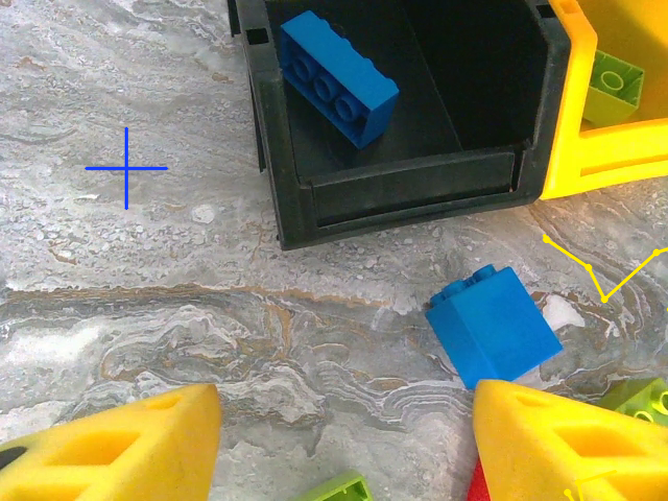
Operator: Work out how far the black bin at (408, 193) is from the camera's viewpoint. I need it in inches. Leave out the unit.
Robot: 6.7
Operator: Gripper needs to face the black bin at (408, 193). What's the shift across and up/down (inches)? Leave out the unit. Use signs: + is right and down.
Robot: (+1.0, -0.8)
